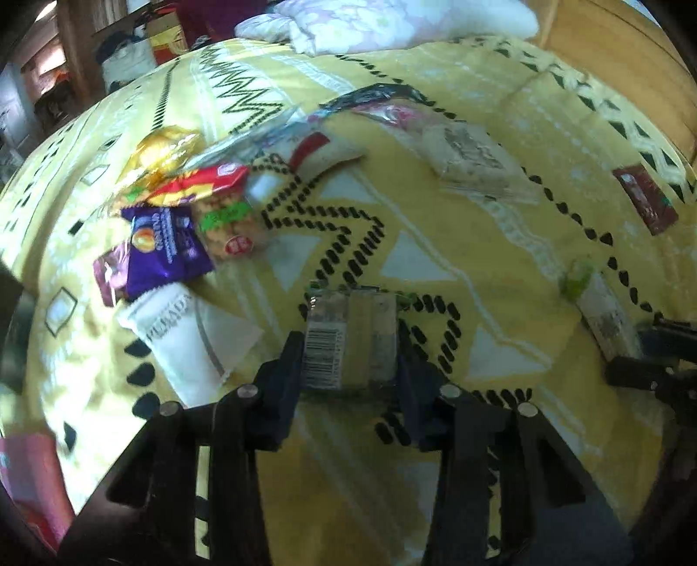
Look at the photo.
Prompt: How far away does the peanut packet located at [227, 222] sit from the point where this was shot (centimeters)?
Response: approximately 15 centimeters

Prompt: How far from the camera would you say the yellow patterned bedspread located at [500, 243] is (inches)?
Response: approximately 6 inches

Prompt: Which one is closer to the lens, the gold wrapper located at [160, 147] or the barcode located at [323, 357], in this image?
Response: the barcode

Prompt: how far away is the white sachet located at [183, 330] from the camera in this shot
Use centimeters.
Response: approximately 11 centimeters

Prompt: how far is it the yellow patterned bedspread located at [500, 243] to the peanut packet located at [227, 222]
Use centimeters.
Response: approximately 17 centimeters

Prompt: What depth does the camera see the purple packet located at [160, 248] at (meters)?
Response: approximately 0.12 meters

